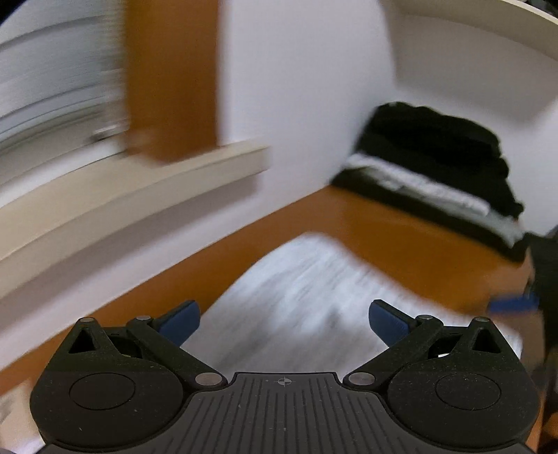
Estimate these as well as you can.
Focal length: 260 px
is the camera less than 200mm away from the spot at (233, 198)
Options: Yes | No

No

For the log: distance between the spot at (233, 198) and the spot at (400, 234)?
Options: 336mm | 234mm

234mm

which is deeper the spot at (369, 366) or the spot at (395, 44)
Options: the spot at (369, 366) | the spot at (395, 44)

the spot at (395, 44)

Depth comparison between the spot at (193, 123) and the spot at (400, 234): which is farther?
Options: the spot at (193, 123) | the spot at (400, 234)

the spot at (400, 234)

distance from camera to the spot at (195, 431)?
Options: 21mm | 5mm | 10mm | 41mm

41mm

